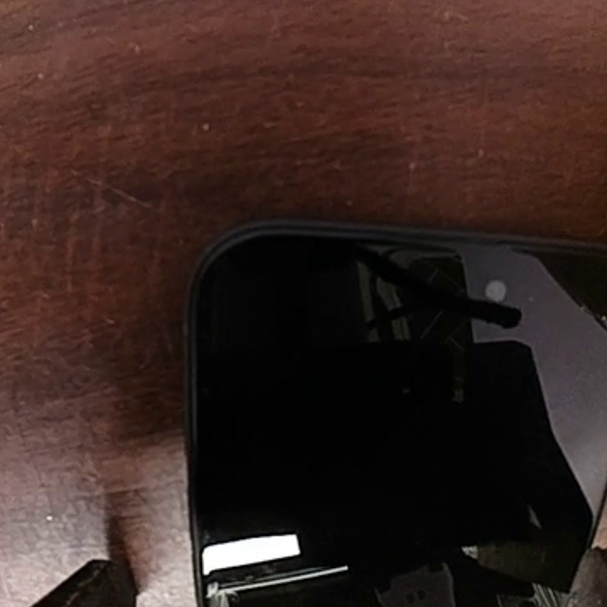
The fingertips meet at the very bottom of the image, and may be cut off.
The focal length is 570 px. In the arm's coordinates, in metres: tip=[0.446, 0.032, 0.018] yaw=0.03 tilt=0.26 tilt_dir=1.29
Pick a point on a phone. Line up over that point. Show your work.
Phone: at (410, 395)
Going straight down, the gripper lands at: (351, 595)
Offset right in the picture ≈ 0.009 m
Offset up in the picture ≈ 0.040 m
Picture right, in the arm's axes = (cos(yaw), sin(yaw)) = (cos(0.03), sin(0.03)) = (1.000, 0.030)
Picture up, in the arm's axes = (-sin(yaw), cos(yaw)) = (-0.030, 1.000)
Move = offset right × picture right + offset up × picture up = 0.009 × (1.000, 0.030) + 0.040 × (-0.030, 1.000) = (0.008, 0.040) m
Target = tip + move = (0.446, 0.032) + (0.008, 0.040) = (0.454, 0.072) m
Distance to move = √(0.008² + 0.040²) = 0.041 m
Lined up already (within 0.02 m)? 0.041 ≥ 0.02, so no
